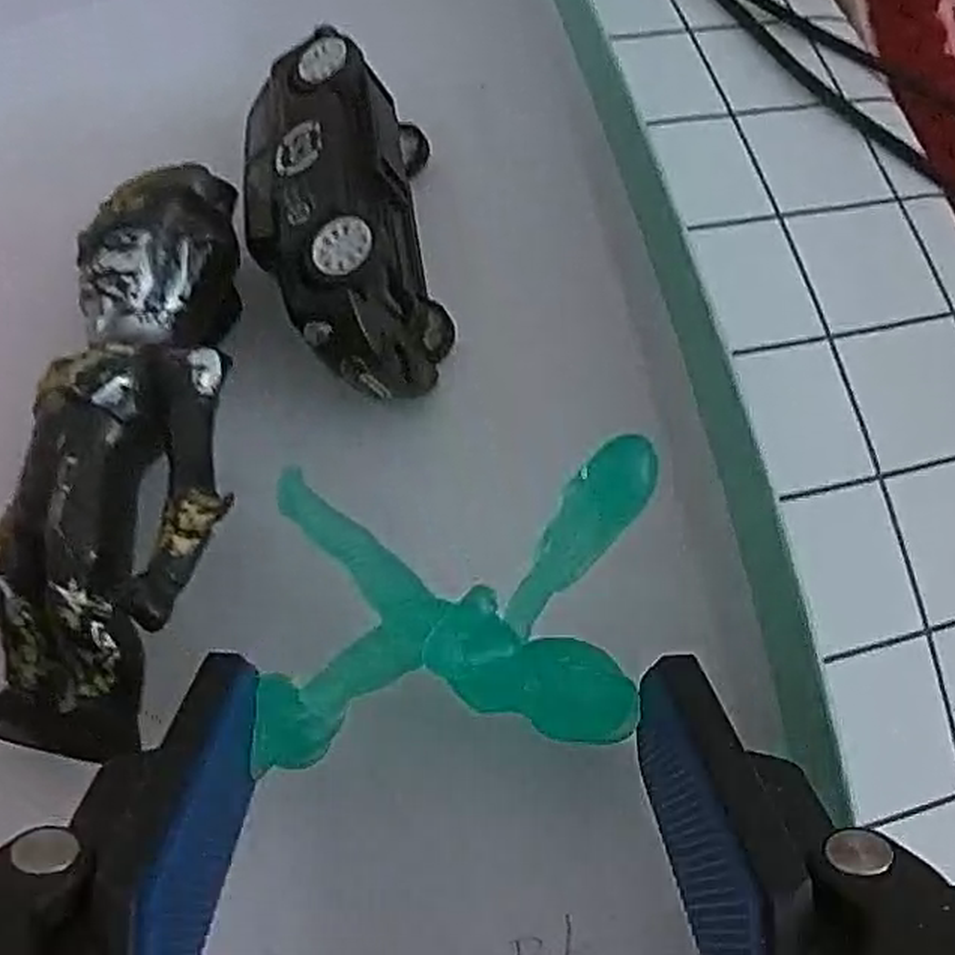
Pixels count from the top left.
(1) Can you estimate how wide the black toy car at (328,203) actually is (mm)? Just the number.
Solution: 28
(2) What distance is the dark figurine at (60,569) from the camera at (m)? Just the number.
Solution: 0.125
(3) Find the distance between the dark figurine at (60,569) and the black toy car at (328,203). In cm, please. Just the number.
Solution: 7.0
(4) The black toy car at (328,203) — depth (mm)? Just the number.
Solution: 145
